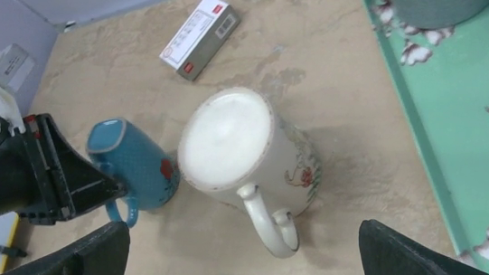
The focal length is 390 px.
Input: which way does the blue mug at 124,153 need to move to get to the cream mug at 247,157? left or right?
Output: right
Input: fingertips short of the blue mug at 124,153 after moving the gripper 10 centimeters forward? Reply YES or NO.
Output: YES.
